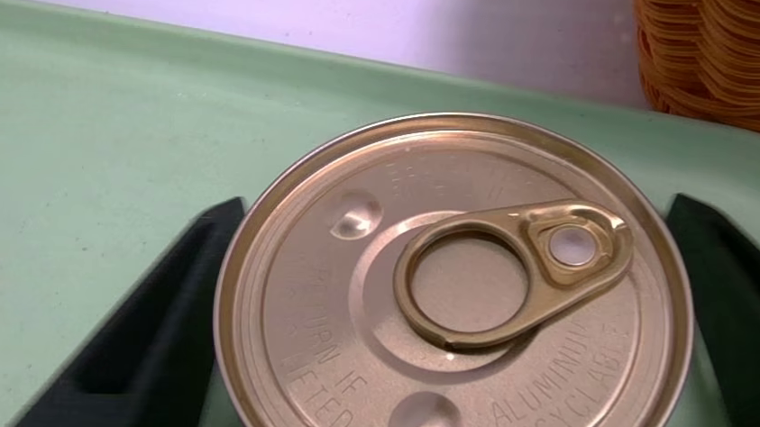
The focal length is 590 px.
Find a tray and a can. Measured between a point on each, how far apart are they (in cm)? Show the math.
Tray: pixel (64, 125), depth ≈ 16.7 cm
Can: pixel (453, 298), depth ≈ 8.9 cm
Difference across the image ≈ 11.3 cm
Depth difference = 16.7 - 8.9 = 7.8 cm
Total distance = √(difference across the image² + depth difference²) = √(11.3² + 7.8²) = 13.7 cm
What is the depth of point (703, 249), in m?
0.10
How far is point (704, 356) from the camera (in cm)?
11.4
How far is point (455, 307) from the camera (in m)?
0.09
